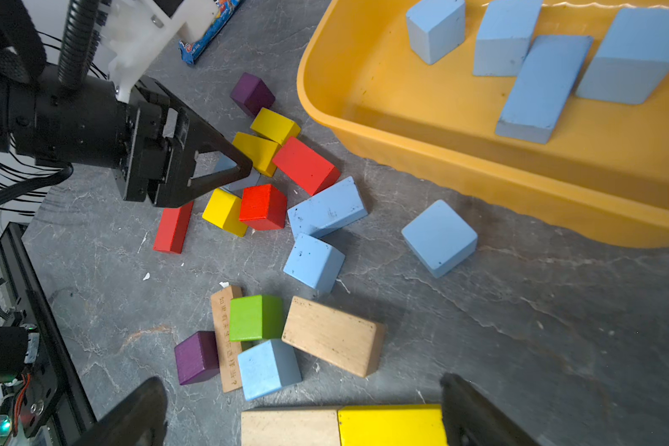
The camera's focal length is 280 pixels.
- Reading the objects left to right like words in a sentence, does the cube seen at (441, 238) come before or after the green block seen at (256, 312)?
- after
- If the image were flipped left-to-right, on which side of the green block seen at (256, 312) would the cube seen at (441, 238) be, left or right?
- left
